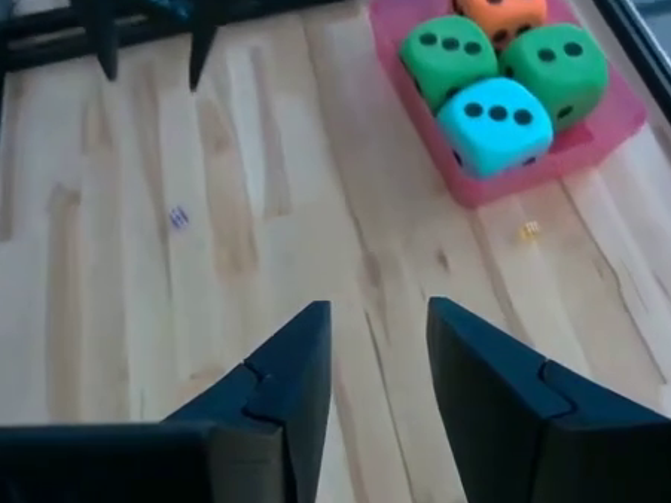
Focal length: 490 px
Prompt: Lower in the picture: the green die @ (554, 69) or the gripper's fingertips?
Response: The gripper's fingertips

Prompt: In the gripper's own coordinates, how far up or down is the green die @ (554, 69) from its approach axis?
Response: Up: 5.0 centimeters

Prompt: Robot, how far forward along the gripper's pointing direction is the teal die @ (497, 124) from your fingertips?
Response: Approximately 33.7 centimeters

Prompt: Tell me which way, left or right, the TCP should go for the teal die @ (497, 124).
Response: Right

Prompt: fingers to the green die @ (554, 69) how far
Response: Approximately 42.1 centimeters

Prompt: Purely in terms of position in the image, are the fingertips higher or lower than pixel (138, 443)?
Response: Higher

